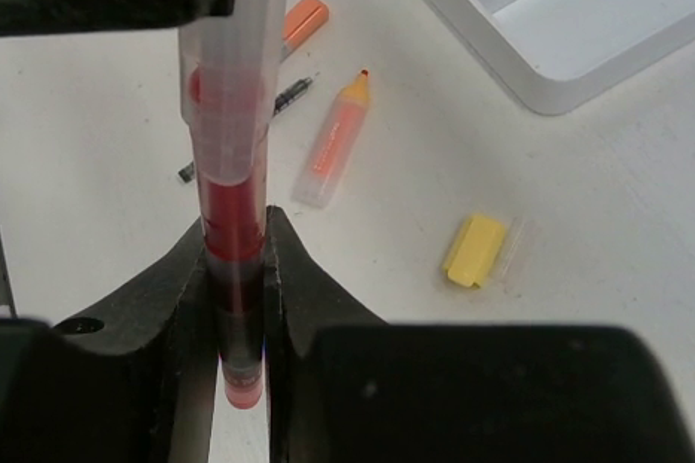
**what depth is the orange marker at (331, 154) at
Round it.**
around 38cm

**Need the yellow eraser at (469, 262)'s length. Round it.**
around 4cm

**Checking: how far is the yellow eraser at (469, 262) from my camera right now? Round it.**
around 33cm

